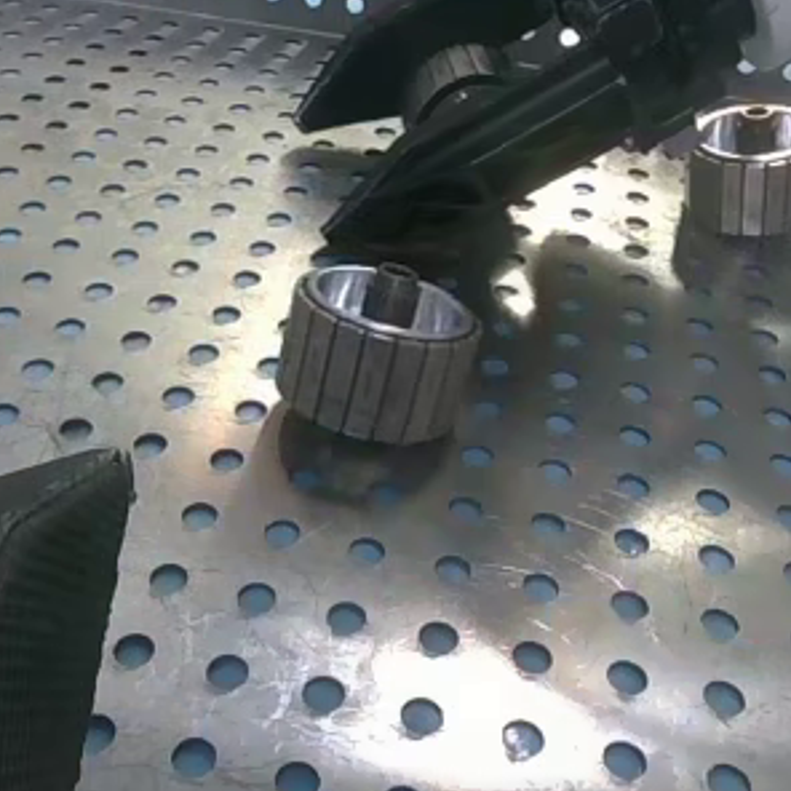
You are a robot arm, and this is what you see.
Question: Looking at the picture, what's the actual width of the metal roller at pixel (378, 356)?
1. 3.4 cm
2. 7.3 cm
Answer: 1

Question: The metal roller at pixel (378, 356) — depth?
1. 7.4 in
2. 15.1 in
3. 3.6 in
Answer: 1

